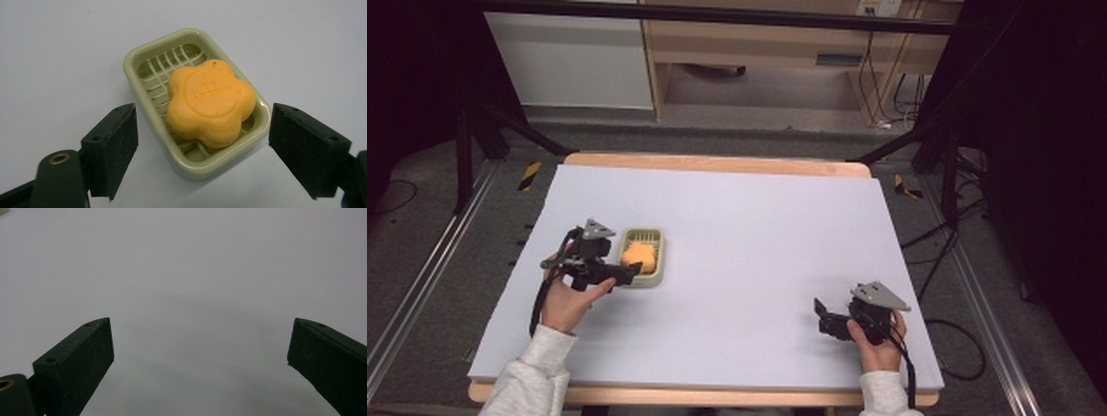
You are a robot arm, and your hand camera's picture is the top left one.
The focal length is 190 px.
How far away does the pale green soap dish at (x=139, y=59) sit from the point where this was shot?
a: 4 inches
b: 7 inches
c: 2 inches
b
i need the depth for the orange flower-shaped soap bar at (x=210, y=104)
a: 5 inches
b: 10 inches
a
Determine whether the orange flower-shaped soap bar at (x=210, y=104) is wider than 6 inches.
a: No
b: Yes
a
